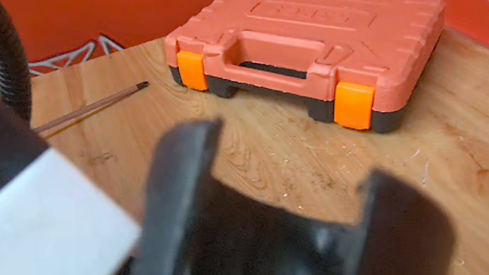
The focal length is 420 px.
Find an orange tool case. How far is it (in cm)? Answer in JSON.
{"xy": [337, 46], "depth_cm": 41.7}
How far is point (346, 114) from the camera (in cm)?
40.0
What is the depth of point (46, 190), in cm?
7.3
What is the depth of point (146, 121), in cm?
46.9
